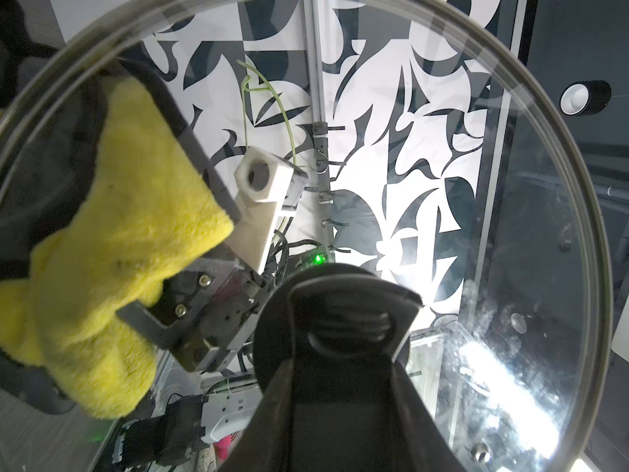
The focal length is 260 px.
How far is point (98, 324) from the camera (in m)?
0.105
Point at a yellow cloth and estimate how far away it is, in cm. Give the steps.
Pixel: (149, 220)
Opposite edges: (48, 371), (178, 144)
Span in pixels = √((178 - 48)² + (371 - 144)²) = 262 px
Physical span ≈ 10.1 cm
Distance = focal length · physical span / span in pixels = 260 · 10.1 / 262 = 10.0 cm
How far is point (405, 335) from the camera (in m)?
0.083
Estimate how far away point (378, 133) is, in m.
0.675
